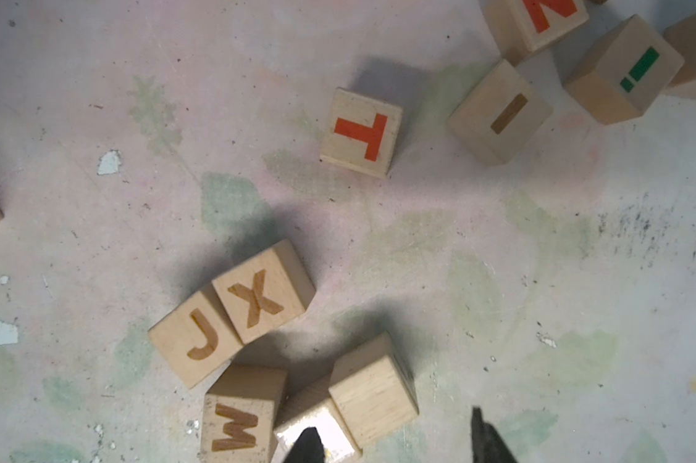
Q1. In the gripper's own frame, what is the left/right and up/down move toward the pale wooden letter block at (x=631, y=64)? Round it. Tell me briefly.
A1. Move 0.10 m right and 0.06 m up.

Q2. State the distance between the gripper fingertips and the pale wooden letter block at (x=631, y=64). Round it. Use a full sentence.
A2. Distance from the claw tips to the pale wooden letter block at (x=631, y=64) is estimated at 0.17 m.

